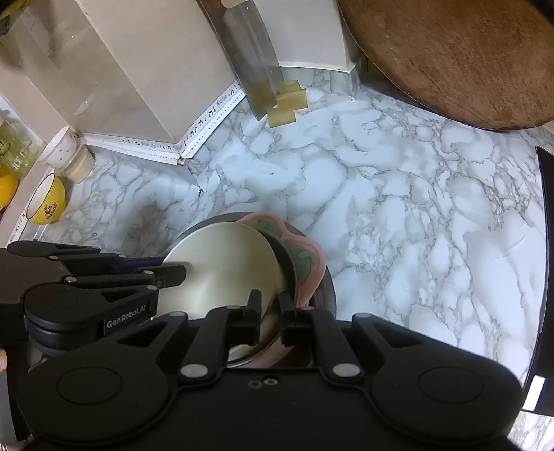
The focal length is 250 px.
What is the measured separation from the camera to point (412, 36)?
0.227m

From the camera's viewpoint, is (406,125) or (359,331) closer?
(359,331)

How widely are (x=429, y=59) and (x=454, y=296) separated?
31.1cm

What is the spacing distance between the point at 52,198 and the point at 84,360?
59.9cm

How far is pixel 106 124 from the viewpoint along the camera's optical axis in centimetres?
36.5

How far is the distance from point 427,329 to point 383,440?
0.749ft

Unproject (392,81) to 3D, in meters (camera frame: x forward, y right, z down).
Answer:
(0.315, 0.186, -0.238)

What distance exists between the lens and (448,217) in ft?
0.834

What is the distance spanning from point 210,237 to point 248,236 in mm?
34

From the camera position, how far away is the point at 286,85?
1.227 feet

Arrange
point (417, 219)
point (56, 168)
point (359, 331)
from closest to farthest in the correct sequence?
point (359, 331), point (417, 219), point (56, 168)

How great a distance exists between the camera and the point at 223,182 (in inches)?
14.33

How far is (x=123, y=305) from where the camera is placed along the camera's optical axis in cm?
11.9

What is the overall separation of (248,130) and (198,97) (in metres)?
0.110

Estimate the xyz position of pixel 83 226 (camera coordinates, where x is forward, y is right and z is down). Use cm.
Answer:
(42.7, -38.3, -2.0)

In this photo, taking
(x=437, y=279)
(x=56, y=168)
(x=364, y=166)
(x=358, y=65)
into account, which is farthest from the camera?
(x=56, y=168)

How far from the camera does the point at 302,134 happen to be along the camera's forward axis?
368 mm

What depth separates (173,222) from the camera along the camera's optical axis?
1.168ft

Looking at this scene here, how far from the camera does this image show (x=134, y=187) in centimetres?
42.3

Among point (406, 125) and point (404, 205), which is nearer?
point (404, 205)

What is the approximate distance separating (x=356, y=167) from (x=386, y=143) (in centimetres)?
6.6

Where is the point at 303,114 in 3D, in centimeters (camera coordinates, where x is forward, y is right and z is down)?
(38.9, 5.2, -19.8)

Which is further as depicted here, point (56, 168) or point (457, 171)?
point (56, 168)
